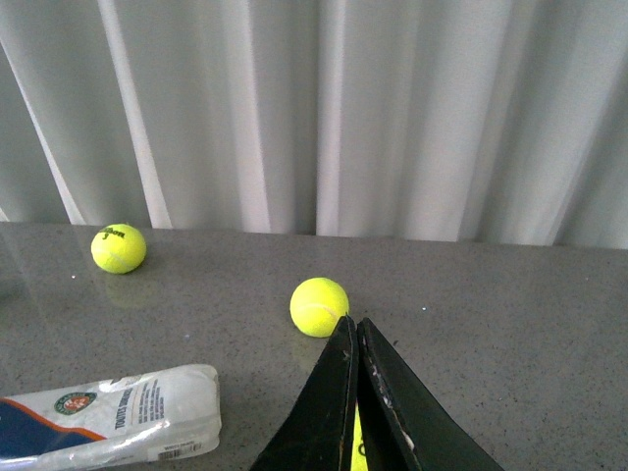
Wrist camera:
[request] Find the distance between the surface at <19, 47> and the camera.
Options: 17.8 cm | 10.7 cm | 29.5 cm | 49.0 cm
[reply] 49.0 cm
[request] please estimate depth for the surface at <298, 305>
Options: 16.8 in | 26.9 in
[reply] 16.8 in
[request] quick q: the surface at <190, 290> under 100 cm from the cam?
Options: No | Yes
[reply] Yes
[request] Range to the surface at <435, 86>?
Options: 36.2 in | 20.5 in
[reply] 20.5 in
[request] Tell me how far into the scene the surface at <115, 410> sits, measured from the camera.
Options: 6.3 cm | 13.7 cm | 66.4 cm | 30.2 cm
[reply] 30.2 cm
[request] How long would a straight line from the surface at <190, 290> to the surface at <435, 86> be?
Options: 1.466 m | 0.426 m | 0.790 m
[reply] 0.426 m
